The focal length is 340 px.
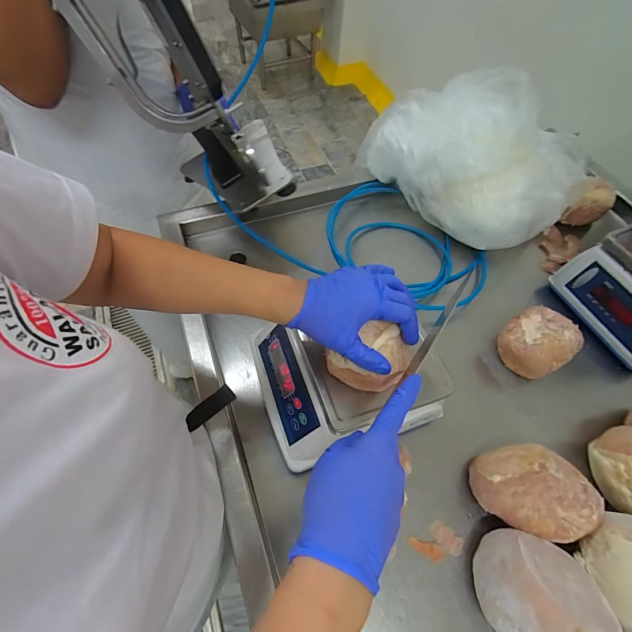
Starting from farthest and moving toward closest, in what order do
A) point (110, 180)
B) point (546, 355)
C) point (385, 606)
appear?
point (110, 180) → point (546, 355) → point (385, 606)

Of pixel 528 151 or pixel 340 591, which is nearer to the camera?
pixel 340 591

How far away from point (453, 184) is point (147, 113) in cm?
54.1

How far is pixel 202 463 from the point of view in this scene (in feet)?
1.30

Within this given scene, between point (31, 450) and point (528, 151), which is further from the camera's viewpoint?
point (528, 151)

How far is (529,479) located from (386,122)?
66.9 centimetres

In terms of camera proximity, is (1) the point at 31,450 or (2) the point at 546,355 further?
(2) the point at 546,355

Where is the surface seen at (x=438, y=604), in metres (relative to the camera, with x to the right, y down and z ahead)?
(0.159, 0.372, 0.444)

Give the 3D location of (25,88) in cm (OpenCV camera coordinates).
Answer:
(-39.8, -31.1, 47.1)

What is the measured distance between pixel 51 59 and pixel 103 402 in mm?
496

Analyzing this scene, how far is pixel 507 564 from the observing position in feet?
1.34

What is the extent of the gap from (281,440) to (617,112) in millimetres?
1465

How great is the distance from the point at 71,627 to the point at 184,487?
14.1 centimetres

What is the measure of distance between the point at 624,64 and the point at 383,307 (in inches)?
48.45

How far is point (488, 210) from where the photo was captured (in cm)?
66.0

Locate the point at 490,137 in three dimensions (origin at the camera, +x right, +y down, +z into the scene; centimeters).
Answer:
(30.9, -31.6, 60.9)

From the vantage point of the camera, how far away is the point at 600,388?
637 mm

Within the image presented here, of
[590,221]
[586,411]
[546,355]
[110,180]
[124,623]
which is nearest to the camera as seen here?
[124,623]

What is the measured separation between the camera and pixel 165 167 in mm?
695

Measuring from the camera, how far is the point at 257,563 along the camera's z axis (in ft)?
1.33

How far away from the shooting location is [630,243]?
23.32 inches

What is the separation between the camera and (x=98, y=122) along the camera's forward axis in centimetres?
61.1

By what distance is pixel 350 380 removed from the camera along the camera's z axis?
0.39m
